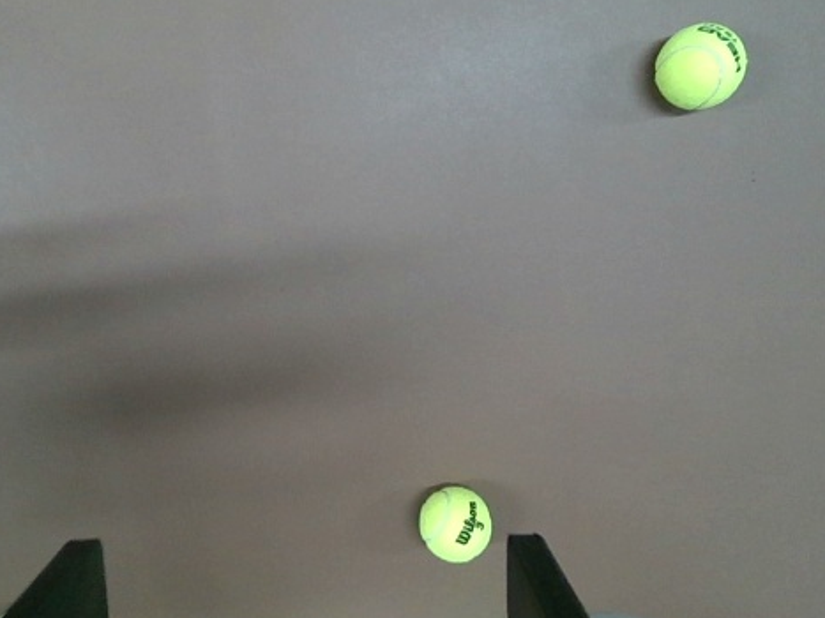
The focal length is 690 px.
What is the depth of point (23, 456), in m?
0.693
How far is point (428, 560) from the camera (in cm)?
69.7
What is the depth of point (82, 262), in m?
0.643
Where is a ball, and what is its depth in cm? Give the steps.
Location: (703, 60)
Endpoints: (701, 23), (701, 108)
Apparent size = 108 - 23 = 85 px
Actual size ≈ 6.4 cm
Depth = focal length · actual size / apparent size = 690 · 6.4 / 85 = 52.0 cm
